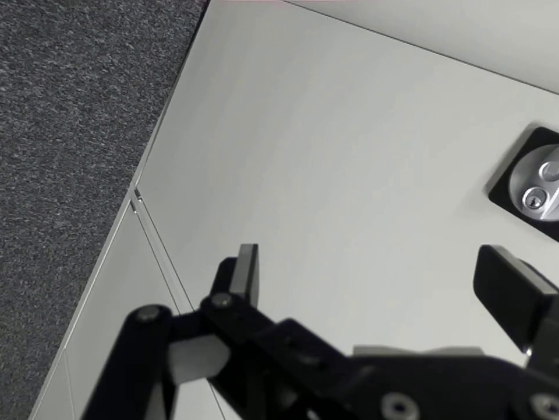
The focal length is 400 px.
Q1. Depth of point (40, 138) from the viewer, in cm?
A1. 107.7 centimeters

Q2. closer to camera: point (126, 284) or point (469, 244)?
A2. Point (469, 244)

Q3. distance camera point (311, 103)
Report lengths in cm.
A3. 67.8 centimeters

Q4. Is point (130, 283) out past 70 centimeters from the camera?
A4. Yes

Q5. How far away does point (58, 91) sit from the point where this was shot, in cm?
A5. 103.7 centimeters

Q6. dist point (143, 39) to point (58, 91), in cm?
A6. 25.6 centimeters

Q7. How far into the scene is point (143, 39), counting from the camera, in cm?
A7. 106.7 centimeters

